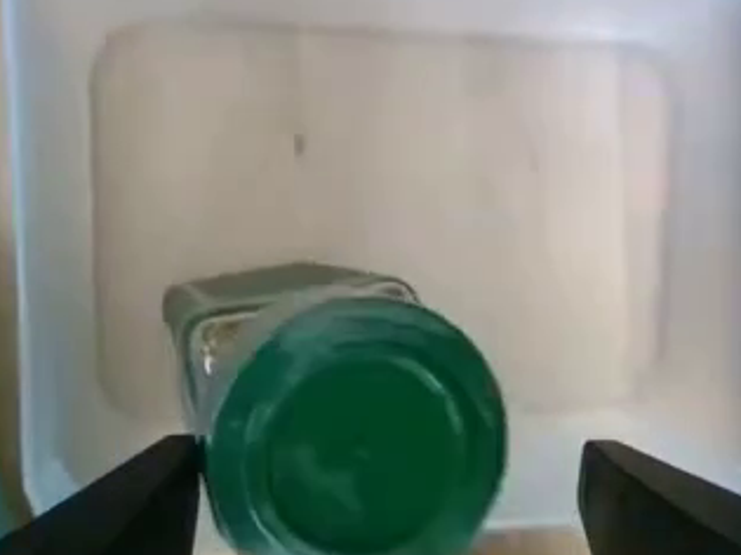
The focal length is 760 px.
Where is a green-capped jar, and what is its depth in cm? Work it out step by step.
Location: (344, 400)
Edges: (207, 457), (498, 390)
Size in pixels = √((498 - 207)² + (457 - 390)²) = 299 px
Physical size ≈ 4.2 cm
Distance = focal length · physical size / size in pixels = 760 · 4.2 / 299 = 10.7 cm
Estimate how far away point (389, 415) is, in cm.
10.5
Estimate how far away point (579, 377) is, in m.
0.230
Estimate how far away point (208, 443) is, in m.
0.105
